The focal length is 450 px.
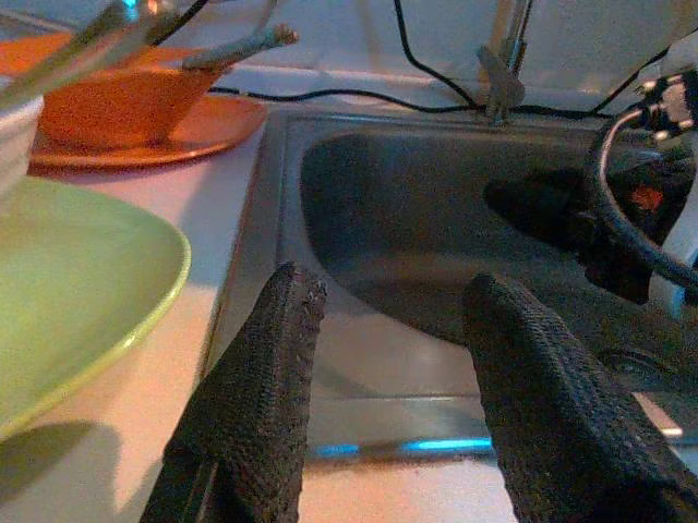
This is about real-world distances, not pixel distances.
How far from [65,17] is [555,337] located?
54.5 centimetres

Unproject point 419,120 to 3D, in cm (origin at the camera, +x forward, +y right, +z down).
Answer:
(47.7, 7.5, -15.3)

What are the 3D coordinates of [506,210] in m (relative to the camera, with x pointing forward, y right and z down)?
(0.232, 0.083, -0.026)

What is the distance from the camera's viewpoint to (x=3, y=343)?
13.4 centimetres

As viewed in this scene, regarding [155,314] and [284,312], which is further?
[155,314]

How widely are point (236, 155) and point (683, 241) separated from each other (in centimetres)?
28.3

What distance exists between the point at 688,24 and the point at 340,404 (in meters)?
0.65

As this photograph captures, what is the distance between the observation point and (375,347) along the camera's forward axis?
15.8 centimetres

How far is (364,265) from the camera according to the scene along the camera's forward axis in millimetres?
491

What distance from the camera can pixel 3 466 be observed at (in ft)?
0.36

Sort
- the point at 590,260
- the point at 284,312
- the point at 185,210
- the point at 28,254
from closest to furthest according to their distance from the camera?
the point at 284,312 < the point at 28,254 < the point at 590,260 < the point at 185,210

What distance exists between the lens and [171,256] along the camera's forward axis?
176 millimetres

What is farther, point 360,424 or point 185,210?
point 185,210

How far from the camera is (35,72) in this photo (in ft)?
0.32

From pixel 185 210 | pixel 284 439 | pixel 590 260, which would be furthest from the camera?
pixel 185 210

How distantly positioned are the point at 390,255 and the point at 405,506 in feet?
1.31

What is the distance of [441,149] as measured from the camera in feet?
1.53

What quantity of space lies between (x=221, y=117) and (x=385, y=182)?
178 mm

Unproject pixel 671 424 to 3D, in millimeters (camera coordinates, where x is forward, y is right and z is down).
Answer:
(132, 98, 50)

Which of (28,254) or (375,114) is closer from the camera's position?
(28,254)

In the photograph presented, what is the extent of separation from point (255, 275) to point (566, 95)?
1.710ft

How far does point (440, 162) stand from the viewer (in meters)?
0.47

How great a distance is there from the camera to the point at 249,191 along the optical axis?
0.913ft
